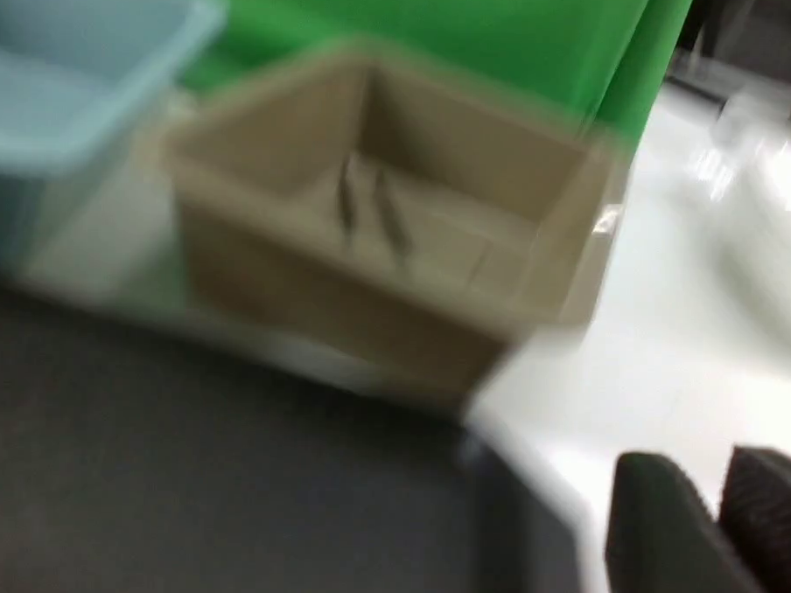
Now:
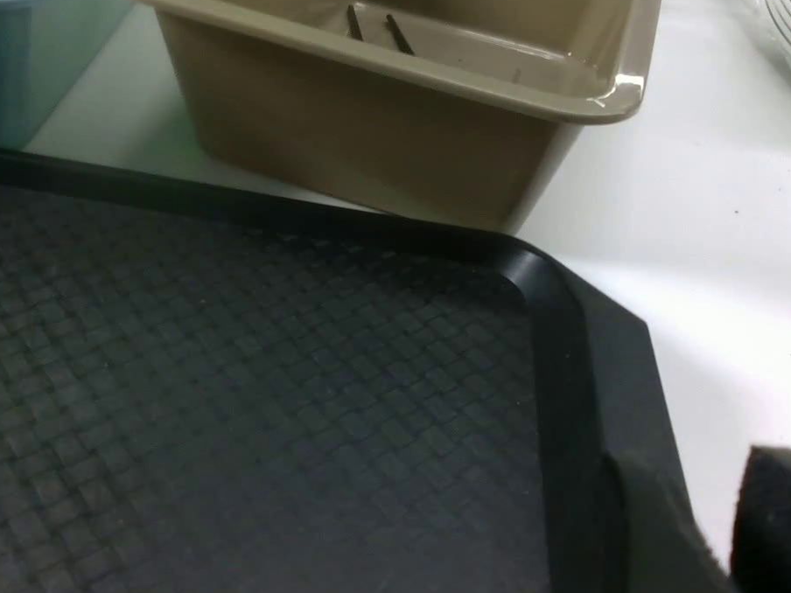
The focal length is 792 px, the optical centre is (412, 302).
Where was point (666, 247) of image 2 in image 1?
[603, 436]
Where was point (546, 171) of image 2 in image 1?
[502, 363]
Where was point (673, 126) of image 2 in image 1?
[622, 313]
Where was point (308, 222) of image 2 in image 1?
[278, 378]
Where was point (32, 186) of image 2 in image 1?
[24, 313]
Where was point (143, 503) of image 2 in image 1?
out of view
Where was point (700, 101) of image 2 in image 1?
[649, 290]
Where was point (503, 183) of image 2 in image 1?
[463, 367]
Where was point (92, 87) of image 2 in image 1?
[92, 213]
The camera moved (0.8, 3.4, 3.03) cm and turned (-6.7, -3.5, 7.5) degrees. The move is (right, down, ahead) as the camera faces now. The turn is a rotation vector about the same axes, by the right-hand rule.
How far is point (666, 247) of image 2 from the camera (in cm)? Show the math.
Same point in image 1: (603, 436)
Lens distortion: small
Corrected for the turn = (603, 436) rotated by (6.7, 3.5, -7.5) degrees = (663, 315)
Disparity in y = 315 − 247 = 68 px
Pixels from centre = 315 − 302 = 13 px
Depth = (focal length × move down − pixels from centre × move ahead) ÷ disparity = (792 × 3.4 − 13 × 3.03) ÷ 68 = (2692.8 − 39.39) ÷ 68 = 2653.41 ÷ 68 = 39.0 cm
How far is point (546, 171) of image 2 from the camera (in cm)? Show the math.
Same point in image 1: (502, 363)
Lens distortion: small
Corrected for the turn = (502, 363) rotated by (6.7, 3.5, -7.5) degrees = (552, 255)
Disparity in y = 255 − 171 = 84 px
Pixels from centre = 255 − 302 = -47 px
Depth = (focal length × move down − pixels from centre × move ahead) ÷ disparity = (792 × 3.4 − (-47) × 3.03) ÷ 84 = (2692.8 − (-142.41)) ÷ 84 = 2835.21 ÷ 84 = 33.8 cm
